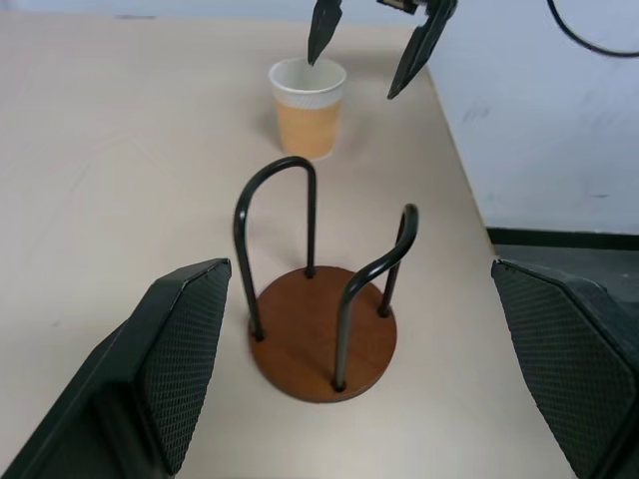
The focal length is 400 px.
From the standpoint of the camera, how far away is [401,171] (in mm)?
408

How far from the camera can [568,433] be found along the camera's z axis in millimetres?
72

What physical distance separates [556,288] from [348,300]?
107 millimetres

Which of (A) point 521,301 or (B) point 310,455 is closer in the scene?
(A) point 521,301

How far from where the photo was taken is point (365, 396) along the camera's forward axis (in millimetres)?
255

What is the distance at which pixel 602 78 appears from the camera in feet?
2.68

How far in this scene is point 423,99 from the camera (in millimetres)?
498

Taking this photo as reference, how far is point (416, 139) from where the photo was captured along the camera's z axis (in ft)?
1.46

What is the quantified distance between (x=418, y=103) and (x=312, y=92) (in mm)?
196

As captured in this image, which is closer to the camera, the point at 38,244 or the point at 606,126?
the point at 38,244

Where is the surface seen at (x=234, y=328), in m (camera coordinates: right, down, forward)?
(-0.060, 0.062, 0.279)

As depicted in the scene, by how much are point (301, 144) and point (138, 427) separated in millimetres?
360

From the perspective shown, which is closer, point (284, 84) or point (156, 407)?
point (156, 407)

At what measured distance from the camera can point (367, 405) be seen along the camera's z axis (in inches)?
9.90

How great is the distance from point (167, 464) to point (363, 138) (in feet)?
1.35

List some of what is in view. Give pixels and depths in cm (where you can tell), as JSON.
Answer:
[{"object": "holder", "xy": [321, 339]}, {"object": "cup", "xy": [307, 99], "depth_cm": 35.4}]

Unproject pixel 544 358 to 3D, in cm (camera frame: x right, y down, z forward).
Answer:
(4.6, 2.4, 7.9)

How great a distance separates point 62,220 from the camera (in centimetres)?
34.7
